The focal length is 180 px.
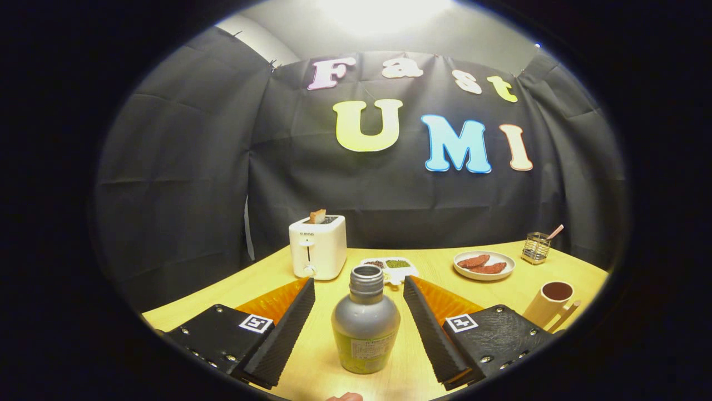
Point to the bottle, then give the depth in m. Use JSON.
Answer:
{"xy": [365, 323], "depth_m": 0.119}

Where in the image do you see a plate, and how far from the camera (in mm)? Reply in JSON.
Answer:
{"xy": [483, 264], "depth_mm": 421}

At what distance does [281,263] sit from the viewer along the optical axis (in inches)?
19.21

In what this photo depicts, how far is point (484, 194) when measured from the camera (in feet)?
2.248

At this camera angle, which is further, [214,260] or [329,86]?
[329,86]

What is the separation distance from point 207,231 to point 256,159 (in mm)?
471

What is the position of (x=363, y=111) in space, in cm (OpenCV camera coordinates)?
(0.8, -50.9, 72.9)

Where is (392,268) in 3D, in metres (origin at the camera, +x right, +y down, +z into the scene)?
(0.085, 0.192, 0.476)

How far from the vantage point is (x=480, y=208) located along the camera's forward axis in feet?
2.265

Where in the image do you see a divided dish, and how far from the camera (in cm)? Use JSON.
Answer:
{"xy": [392, 267], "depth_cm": 48.0}

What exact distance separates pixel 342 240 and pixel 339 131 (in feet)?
1.794

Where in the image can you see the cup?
(549,303)

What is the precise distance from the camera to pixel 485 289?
0.307m

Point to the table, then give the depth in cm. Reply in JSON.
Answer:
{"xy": [500, 292], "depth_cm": 27.5}

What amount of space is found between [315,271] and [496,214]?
80.1 centimetres

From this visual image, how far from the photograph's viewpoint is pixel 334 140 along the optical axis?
2.421 ft

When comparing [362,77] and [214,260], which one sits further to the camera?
[362,77]

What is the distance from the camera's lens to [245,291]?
0.322 m

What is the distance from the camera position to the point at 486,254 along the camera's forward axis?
477 mm

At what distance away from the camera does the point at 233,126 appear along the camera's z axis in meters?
0.659

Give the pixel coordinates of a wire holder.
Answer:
[535, 248]

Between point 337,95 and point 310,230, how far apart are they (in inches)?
30.62
